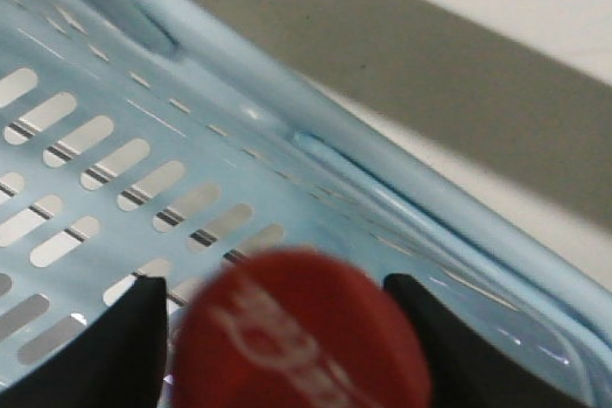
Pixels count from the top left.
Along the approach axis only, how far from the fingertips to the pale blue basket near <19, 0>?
14.8 cm
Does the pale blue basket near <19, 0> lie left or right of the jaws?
left
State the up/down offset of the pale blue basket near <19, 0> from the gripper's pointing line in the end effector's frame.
5.1 cm up
